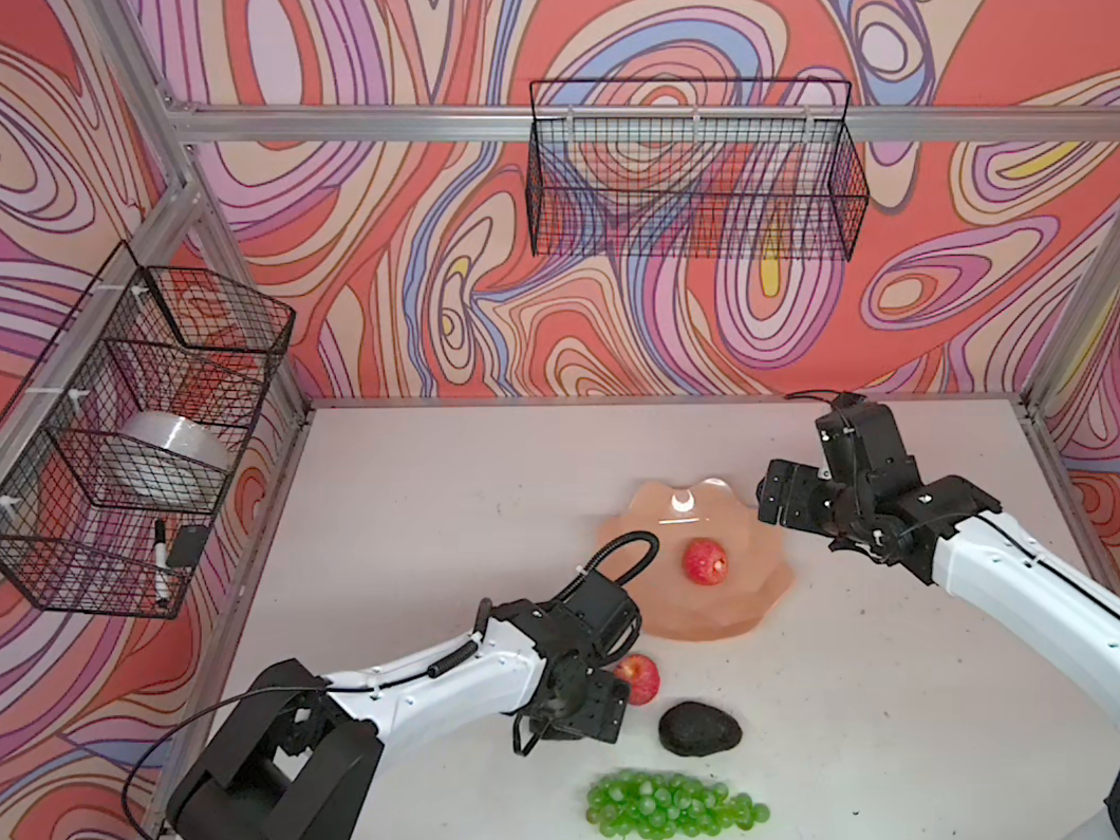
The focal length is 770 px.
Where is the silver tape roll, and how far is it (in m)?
(198, 440), 0.750 m
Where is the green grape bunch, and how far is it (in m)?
(632, 803), 0.796 m
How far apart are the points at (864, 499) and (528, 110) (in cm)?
58.0
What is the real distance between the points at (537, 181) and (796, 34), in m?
0.341
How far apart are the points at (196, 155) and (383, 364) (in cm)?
37.4
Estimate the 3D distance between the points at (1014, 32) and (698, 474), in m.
0.635
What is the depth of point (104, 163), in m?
0.829
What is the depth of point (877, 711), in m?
0.917
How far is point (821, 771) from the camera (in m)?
0.867
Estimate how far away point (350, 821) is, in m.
0.465
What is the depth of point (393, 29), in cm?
86.1
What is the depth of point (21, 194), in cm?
71.3
